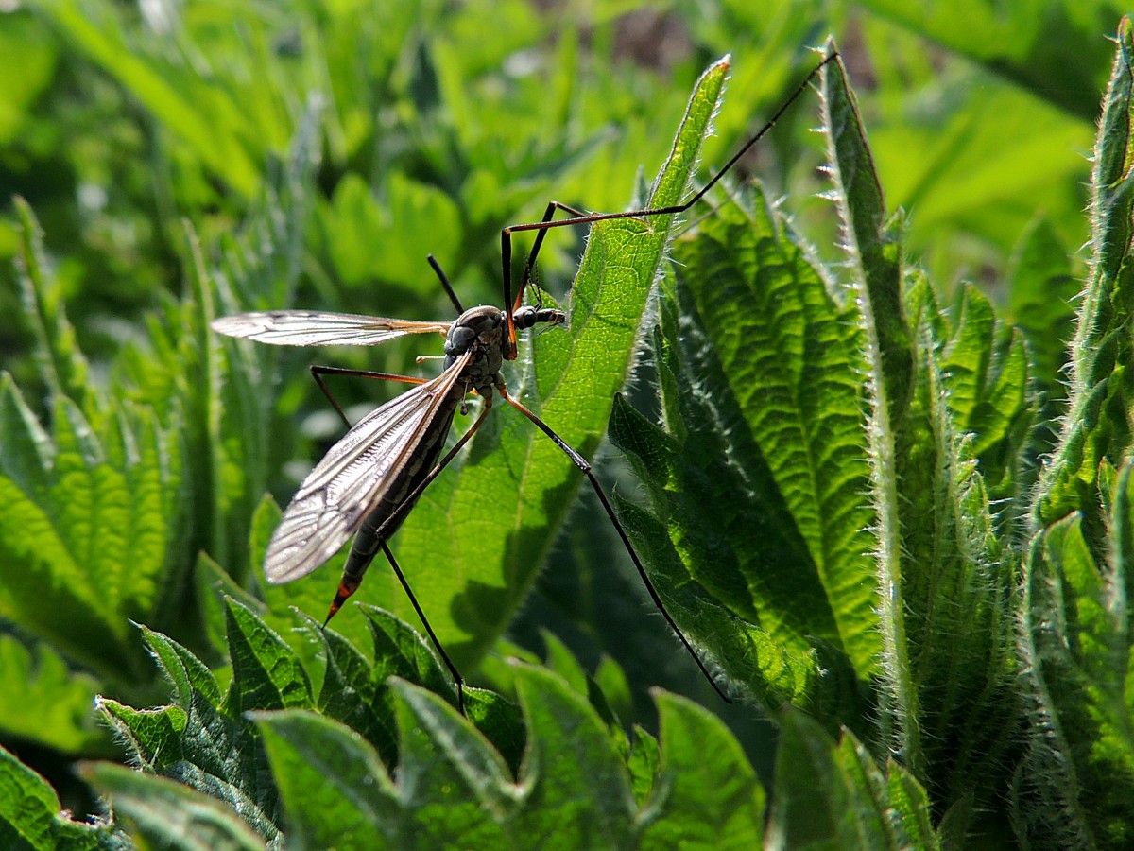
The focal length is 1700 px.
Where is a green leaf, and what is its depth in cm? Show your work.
Location: (512, 448)
Opposite edges: (436, 630), (726, 67)
Apparent span = sqrt((726 - 436)**2 + (630 - 67)**2) = 633 px
Physical span ~ 3.8 cm
Distance = focal length * physical span / apparent span = 1700 * 3.8 / 633 = 10.2 cm
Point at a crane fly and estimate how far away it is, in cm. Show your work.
Location: (425, 418)
Opposite edges: (266, 577), (833, 50)
Apparent span = sqrt((833 - 266)**2 + (577 - 50)**2) = 774 px
Physical span ~ 5.0 cm
Distance = focal length * physical span / apparent span = 1700 * 5.0 / 774 = 11.0 cm
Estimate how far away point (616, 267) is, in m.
0.094
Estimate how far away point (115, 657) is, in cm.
11.6
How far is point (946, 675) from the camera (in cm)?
8.8
